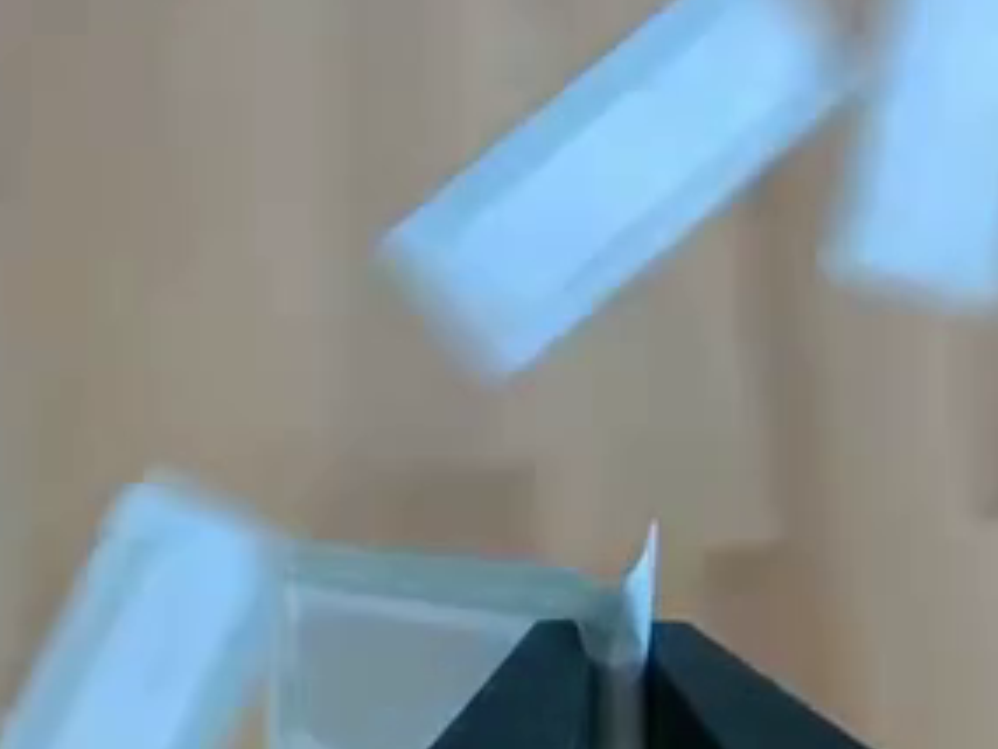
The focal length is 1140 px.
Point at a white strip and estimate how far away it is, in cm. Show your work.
Position in the image: (670, 124)
Endpoints: (433, 320), (820, 3)
Apparent span = √((820 − 433)² + (320 − 3)²) = 500 px
Actual span ≈ 9.5 cm
Distance from the camera = focal length × actual span ÷ apparent span = 1140 × 9.5 ÷ 500 = 21.7 cm
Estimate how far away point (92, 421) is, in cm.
19.7
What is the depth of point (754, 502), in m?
0.211
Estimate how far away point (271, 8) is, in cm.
20.0
